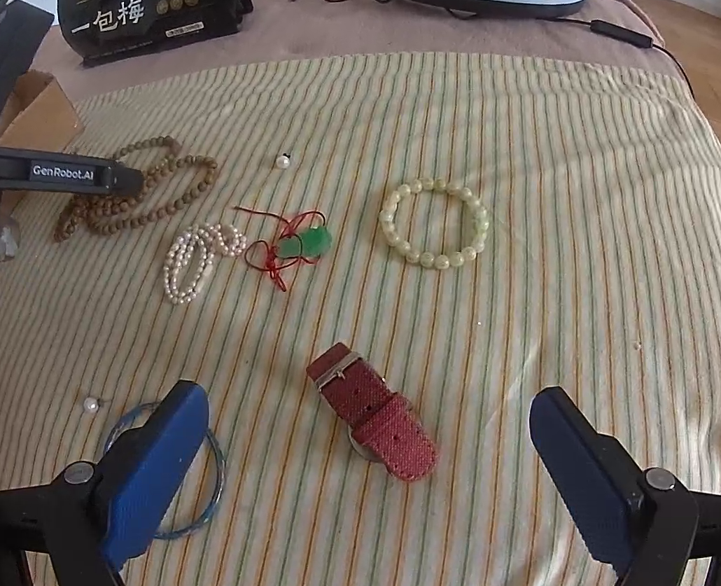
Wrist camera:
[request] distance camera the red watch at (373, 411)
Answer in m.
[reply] 0.139
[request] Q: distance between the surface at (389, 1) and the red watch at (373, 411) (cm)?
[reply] 42.7
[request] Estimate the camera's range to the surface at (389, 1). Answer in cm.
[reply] 38.3
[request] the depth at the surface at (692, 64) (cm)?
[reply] 82.3
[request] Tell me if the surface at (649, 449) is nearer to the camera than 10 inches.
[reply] yes
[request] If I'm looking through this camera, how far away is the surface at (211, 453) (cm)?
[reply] 18.7
